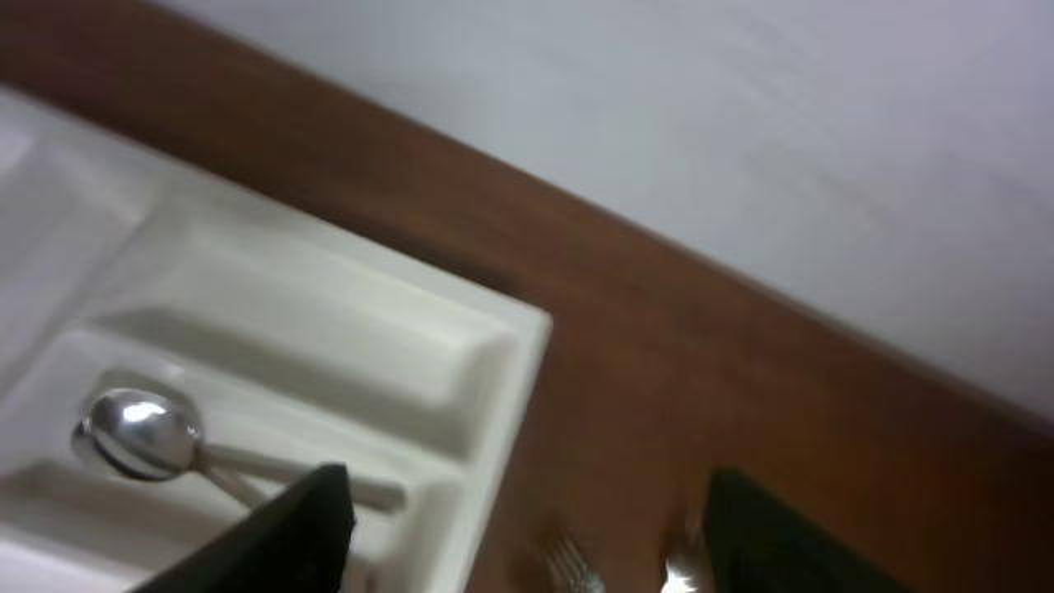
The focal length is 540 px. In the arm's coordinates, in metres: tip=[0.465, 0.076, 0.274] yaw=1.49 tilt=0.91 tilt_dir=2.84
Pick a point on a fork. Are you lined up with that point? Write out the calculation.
Fork: pixel (572, 565)
Where the gripper would land if lowered vertically: (404, 533)
Gap right in the image ≈ 0.114 m
Gap up in the image ≈ -0.019 m
Image right, in the arm's axes = (cos(yaw), sin(yaw)) = (cos(1.49), sin(1.49)) = (0.081, 0.997)
Image up, in the arm's axes = (-sin(yaw), cos(yaw)) = (-0.997, 0.081)
Move = gap right · image right + gap up · image up = 0.114 · (0.081, 0.997) + (-0.019) · (-0.997, 0.081) = (0.028, 0.112) m
Goal = tip + move = (0.465, 0.076) + (0.028, 0.112) = (0.493, 0.188) m
Distance to move = √(0.028² + 0.112²) = 0.115 m
Lined up (within 0.02 m)? 0.115 ≥ 0.02, so no
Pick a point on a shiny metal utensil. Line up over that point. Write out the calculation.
Shiny metal utensil: pixel (140, 427)
Where the gripper would land if lowered vertically: (404, 533)
Gap right in the image ≈ -0.157 m
Gap up in the image ≈ 0.053 m
Image right, in the arm's axes = (cos(yaw), sin(yaw)) = (cos(1.49), sin(1.49)) = (0.081, 0.997)
Image up, in the arm's axes = (-sin(yaw), cos(yaw)) = (-0.997, 0.081)
Move = gap right · image right + gap up · image up = -0.157 · (0.081, 0.997) + 0.053 · (-0.997, 0.081) = (-0.066, -0.152) m
Goal = tip + move = (0.465, 0.076) + (-0.066, -0.152) = (0.399, -0.076) m
Distance to move = √((-0.066)² + (-0.152)²) = 0.166 m
Lined up already (within 0.02 m)? 0.166 ≥ 0.02, so no
